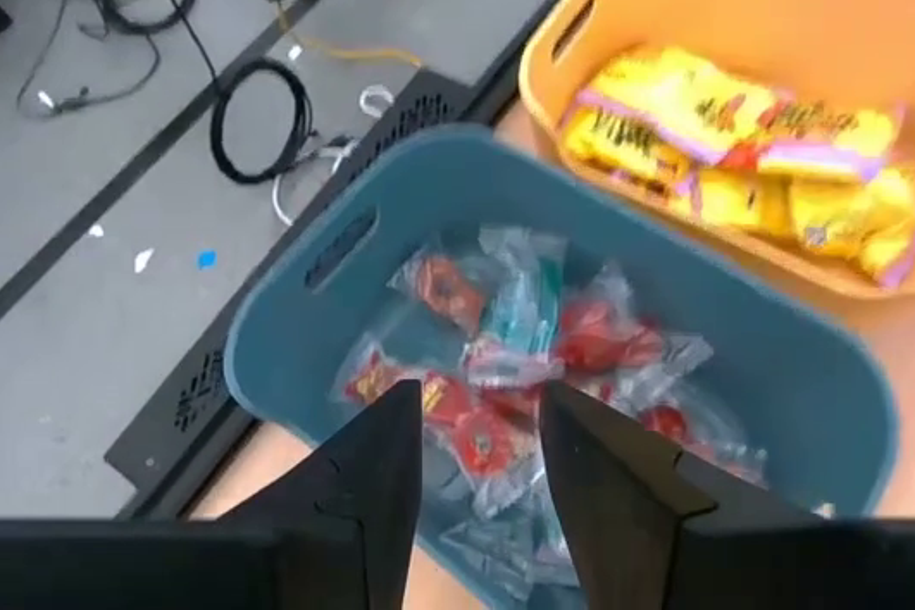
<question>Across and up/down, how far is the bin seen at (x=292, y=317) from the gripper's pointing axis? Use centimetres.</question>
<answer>It's 7.1 centimetres to the left and 2.6 centimetres down.</answer>
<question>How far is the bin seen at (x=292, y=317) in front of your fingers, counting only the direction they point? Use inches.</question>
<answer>About 4.4 inches along the axis.</answer>
